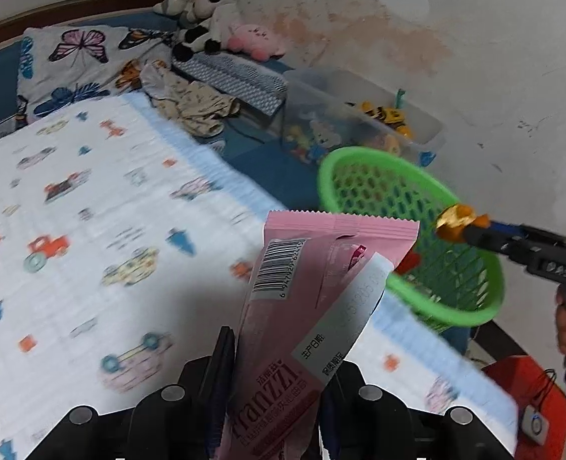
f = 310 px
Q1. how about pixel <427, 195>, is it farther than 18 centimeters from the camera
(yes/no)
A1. Yes

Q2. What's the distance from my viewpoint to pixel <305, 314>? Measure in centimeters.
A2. 9.5

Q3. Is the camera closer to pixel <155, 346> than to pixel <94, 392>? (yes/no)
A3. No

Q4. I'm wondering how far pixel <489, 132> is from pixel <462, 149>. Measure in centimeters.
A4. 11.1

